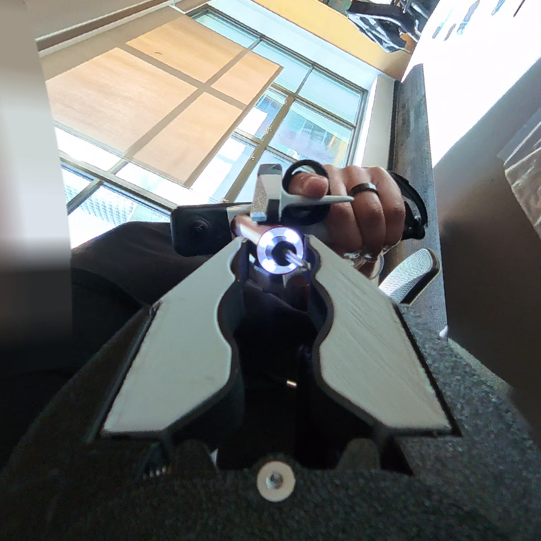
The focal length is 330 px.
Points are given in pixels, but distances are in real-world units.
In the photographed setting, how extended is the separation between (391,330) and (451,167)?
258 millimetres

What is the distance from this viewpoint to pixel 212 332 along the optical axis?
0.278 feet

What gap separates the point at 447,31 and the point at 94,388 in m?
0.602

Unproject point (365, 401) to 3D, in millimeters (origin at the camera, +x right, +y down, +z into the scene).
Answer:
(20, 27, 67)

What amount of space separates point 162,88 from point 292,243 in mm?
2973

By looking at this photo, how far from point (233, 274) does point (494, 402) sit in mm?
77

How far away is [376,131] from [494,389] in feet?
12.300

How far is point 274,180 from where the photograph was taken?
18.8cm

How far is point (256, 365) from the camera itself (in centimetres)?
29.7

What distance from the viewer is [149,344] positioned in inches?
3.22

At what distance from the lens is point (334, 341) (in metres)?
0.081

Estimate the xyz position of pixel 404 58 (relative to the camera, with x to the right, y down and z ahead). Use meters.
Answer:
(1.719, -2.721, 4.166)

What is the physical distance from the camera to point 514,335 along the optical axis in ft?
0.492

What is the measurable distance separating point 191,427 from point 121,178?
2537 mm

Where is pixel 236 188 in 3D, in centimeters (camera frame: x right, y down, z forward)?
(-27.0, -64.3, 257.3)

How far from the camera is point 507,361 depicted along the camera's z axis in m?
0.147

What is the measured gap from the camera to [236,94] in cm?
291.8

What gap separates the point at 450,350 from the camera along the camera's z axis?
78 mm
